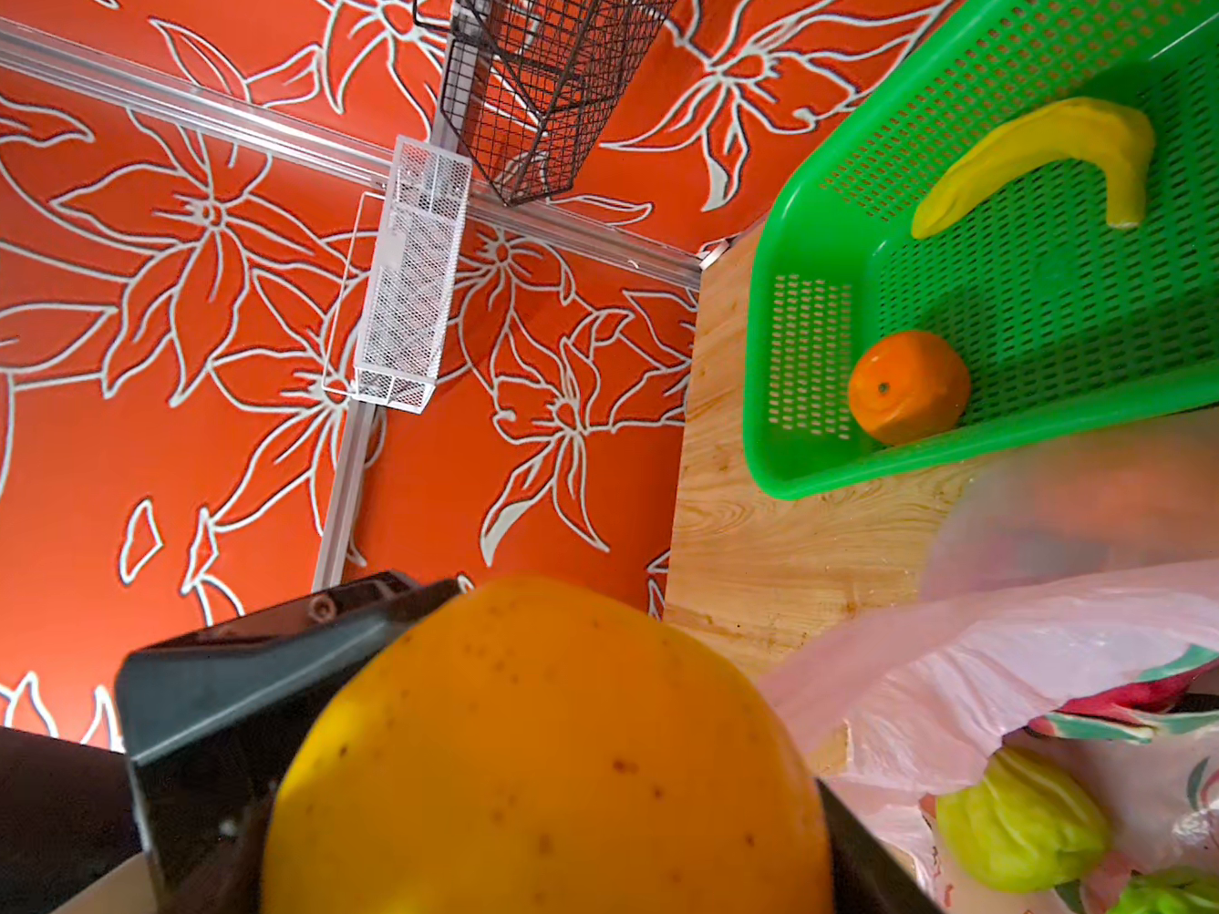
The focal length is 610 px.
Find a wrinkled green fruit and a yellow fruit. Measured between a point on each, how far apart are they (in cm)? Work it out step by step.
Wrinkled green fruit: pixel (1027, 832), depth ≈ 29.4 cm
Yellow fruit: pixel (546, 847), depth ≈ 6.8 cm
Gap across the image ≈ 26.3 cm
Depth gap = 29.4 − 6.8 = 22.6 cm
Distance = √(gap across the image² + depth gap²) = √(26.3² + 22.6²) = 34.7 cm
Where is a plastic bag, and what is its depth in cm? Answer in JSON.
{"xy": [935, 676], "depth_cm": 25.5}
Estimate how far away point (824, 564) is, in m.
0.53
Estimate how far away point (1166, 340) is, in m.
0.32
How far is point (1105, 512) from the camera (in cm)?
26.6
